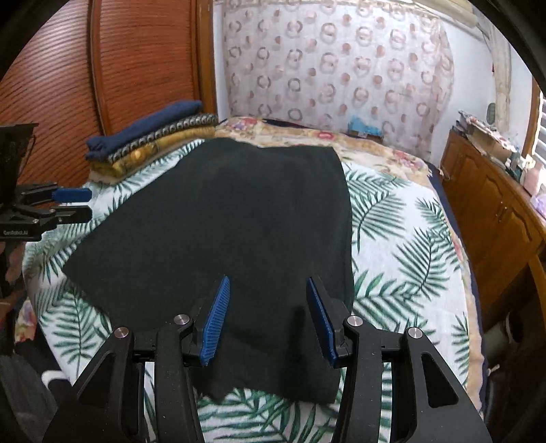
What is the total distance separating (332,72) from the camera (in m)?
1.476

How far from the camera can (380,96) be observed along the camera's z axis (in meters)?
1.439

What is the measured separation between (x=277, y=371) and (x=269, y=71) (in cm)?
224.2

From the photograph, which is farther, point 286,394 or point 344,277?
point 344,277

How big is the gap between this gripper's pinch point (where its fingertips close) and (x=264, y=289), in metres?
0.031

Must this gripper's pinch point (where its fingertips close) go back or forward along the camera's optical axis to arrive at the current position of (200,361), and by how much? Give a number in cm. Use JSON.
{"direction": "back", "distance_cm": 6.9}

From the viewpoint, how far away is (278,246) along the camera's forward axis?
7.37 inches

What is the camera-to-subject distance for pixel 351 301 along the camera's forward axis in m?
0.158

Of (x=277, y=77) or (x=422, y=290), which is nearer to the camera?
(x=422, y=290)

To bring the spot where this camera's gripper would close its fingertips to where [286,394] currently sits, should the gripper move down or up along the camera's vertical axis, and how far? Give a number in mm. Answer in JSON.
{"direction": "down", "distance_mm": 75}

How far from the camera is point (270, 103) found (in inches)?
74.60

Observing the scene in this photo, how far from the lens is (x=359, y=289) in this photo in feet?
0.553

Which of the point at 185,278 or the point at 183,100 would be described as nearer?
the point at 185,278

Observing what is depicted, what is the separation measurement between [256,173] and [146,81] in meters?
1.027

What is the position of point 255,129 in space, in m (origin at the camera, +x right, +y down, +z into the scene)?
(-0.076, -0.643, 1.298)

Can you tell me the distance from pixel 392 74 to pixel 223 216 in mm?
2039

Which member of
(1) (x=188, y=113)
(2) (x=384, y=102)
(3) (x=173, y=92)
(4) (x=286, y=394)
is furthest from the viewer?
(2) (x=384, y=102)

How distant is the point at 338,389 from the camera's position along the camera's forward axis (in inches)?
4.03

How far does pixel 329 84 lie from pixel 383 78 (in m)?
0.521

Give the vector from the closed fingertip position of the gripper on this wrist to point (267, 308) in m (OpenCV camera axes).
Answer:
(-0.001, 0.024, 0.017)

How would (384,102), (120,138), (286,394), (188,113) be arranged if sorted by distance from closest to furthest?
(286,394)
(120,138)
(188,113)
(384,102)

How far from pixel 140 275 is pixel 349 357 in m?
0.186

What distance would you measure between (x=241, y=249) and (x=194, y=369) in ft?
0.365

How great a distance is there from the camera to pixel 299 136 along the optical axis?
48.51 inches

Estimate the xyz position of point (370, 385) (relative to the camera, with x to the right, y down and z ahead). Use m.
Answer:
(0.031, 0.048, 0.043)

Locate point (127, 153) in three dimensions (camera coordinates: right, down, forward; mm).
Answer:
(-260, -134, 311)

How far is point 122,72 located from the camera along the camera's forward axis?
599 mm
